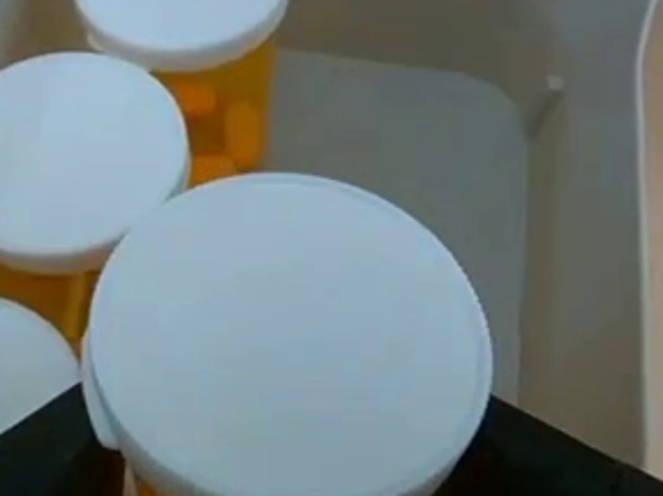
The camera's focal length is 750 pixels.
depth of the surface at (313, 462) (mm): 70
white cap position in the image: (289, 356)
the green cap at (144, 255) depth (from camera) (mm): Not found
